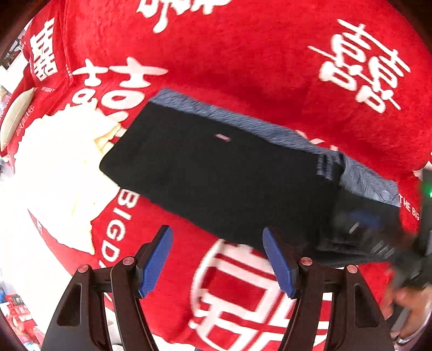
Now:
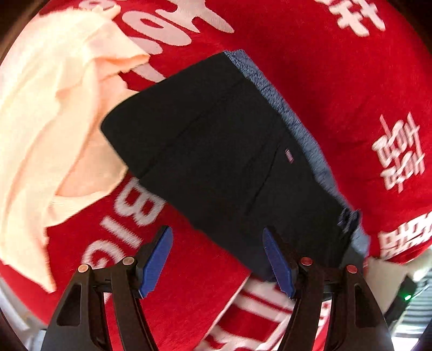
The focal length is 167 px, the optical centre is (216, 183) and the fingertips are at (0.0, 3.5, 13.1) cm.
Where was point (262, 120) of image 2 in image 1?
[186, 125]
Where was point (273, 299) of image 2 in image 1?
[251, 263]
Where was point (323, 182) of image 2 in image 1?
[281, 141]
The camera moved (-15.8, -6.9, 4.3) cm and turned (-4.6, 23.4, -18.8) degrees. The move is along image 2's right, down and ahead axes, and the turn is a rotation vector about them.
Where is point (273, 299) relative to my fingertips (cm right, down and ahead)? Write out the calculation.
Match in image 1: (251, 263)
Lens distortion: too large to triangulate
Depth by eye ~ 18.7 cm
Right of the camera ~ 8.2 cm
Down from the camera ~ 16.6 cm
From the fingertips = (right, down, depth) - fingertips = (8.2, 16.6, 18.7) - (0.0, 3.5, 13.1) = (8.2, 13.1, 5.6) cm
Is that point where the fingertips would close? no
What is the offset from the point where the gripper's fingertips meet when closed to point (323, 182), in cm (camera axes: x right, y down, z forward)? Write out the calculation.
Match in image 1: (281, 141)
Lens distortion: too large to triangulate
Depth by eye ~ 22.7 cm
Right of the camera ~ 16.9 cm
Down from the camera ~ -0.3 cm
From the fingertips = (right, down, depth) - fingertips = (16.9, -0.3, 22.7) - (0.0, 3.5, 13.1) = (16.9, -3.8, 9.6) cm
Is that point where the fingertips would close? no
